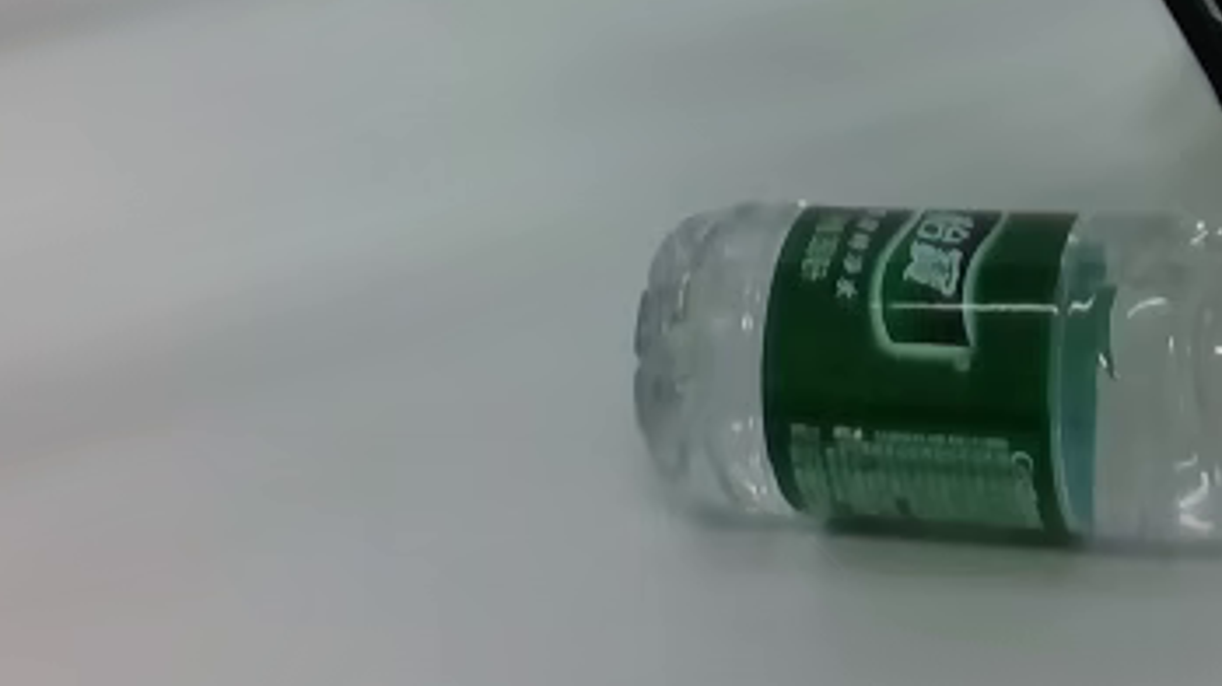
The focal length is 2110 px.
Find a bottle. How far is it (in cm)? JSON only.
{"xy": [1174, 383], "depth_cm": 37.0}
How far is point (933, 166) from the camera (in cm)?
55.4
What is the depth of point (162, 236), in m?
0.575
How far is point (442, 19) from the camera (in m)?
0.690
